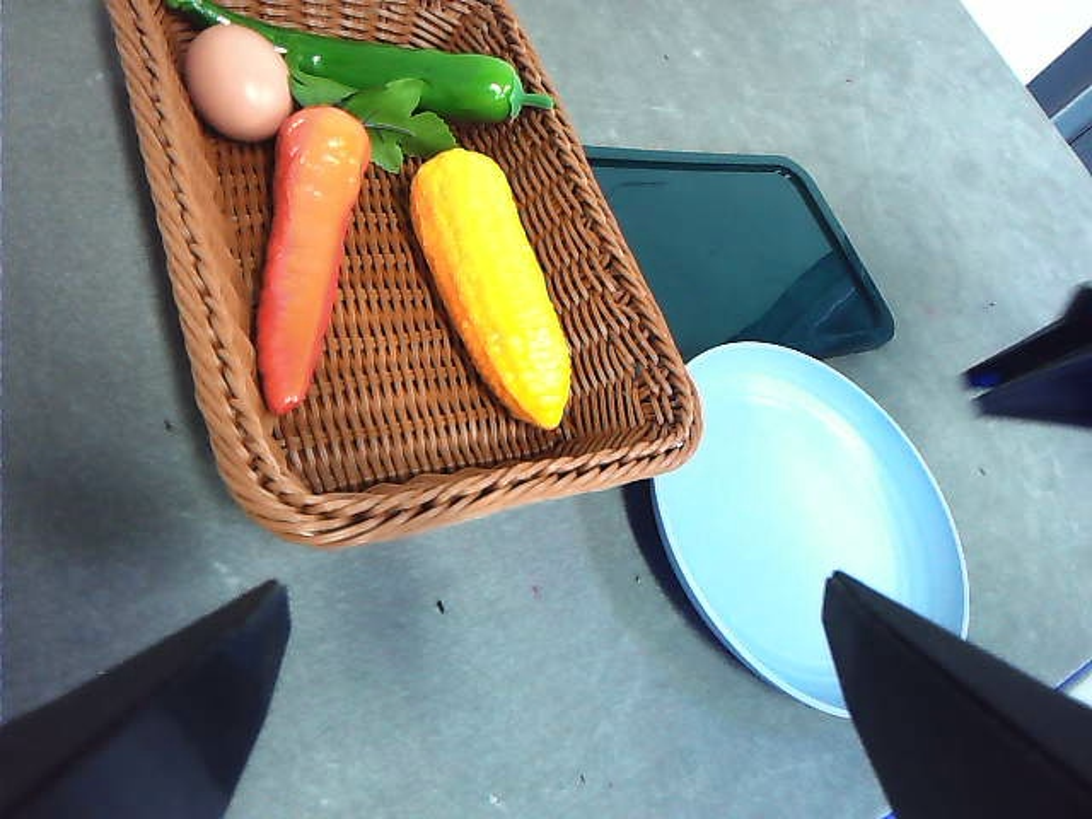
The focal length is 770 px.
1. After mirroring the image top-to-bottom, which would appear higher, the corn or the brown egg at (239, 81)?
The corn.
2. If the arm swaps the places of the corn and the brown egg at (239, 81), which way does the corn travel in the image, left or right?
Left.
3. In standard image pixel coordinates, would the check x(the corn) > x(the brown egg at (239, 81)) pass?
Yes.
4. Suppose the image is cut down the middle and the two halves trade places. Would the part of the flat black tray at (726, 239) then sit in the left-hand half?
Yes.
